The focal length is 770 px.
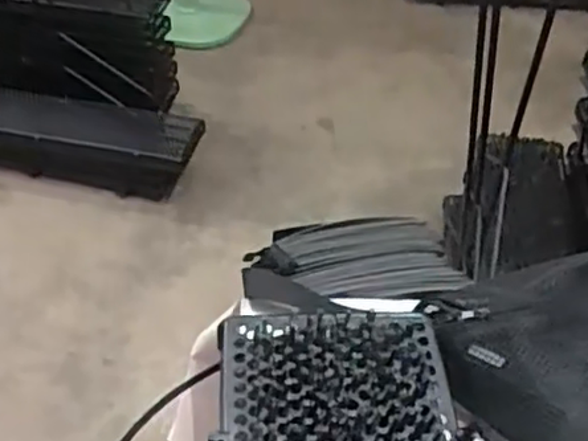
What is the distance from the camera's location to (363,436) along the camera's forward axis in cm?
46.8

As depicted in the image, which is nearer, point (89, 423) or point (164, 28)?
point (89, 423)

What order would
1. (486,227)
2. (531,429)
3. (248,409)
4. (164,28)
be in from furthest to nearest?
(164,28)
(486,227)
(531,429)
(248,409)

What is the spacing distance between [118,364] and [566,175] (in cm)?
84.6

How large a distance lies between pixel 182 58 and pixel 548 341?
60.61 inches

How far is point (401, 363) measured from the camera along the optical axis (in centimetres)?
50.2

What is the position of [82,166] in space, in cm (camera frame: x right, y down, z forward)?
(-43.8, -11.2, 157.4)

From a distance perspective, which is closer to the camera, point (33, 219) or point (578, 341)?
point (578, 341)

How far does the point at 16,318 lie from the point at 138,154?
386mm

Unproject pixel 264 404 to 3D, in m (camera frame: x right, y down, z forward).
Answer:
(-0.019, 0.114, 0.479)

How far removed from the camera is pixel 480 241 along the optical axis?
1.190m

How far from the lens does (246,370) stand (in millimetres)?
497

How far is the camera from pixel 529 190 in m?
1.386

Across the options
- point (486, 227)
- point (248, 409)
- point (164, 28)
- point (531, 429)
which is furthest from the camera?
point (164, 28)

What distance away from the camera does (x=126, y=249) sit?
146.6 cm

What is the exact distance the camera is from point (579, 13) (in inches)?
91.94

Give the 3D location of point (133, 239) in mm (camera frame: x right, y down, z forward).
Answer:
(-313, 36, 1480)

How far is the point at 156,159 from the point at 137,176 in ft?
0.274

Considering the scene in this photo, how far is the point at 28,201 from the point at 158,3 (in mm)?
483

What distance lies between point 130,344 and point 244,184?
19.05 inches

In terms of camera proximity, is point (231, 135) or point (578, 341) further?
point (231, 135)

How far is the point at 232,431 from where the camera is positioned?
47.1cm

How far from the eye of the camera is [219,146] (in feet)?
5.591
